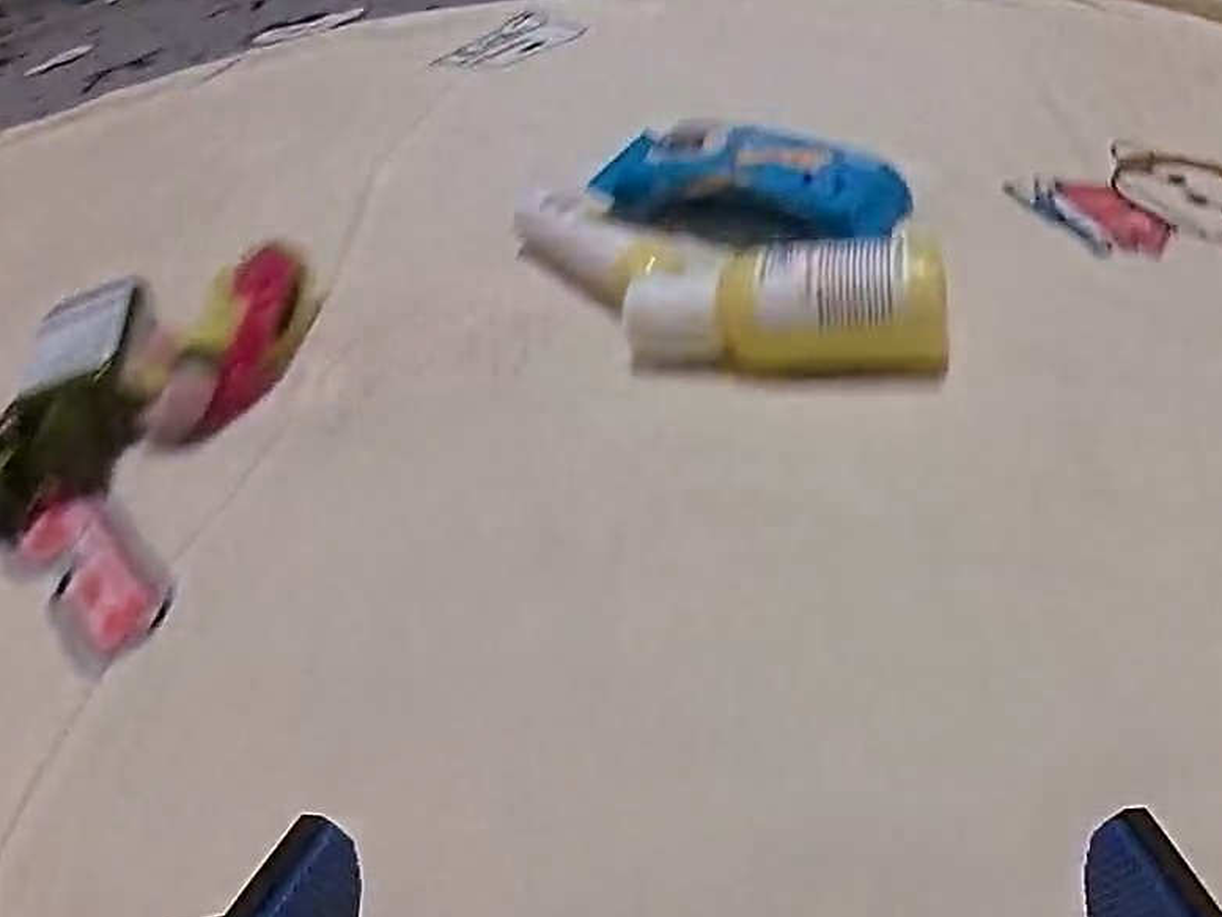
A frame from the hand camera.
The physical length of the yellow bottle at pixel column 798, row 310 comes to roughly 0.081 meters.
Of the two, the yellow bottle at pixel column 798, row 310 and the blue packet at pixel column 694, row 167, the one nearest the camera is the yellow bottle.
